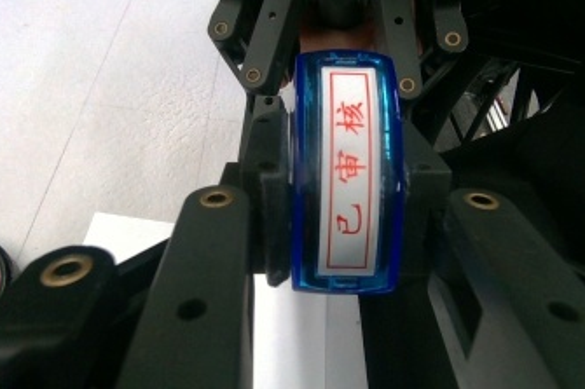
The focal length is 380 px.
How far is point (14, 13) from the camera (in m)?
0.324
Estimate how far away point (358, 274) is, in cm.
8.8
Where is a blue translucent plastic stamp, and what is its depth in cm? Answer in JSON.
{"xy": [346, 124], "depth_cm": 8.7}
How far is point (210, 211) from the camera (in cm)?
7.5
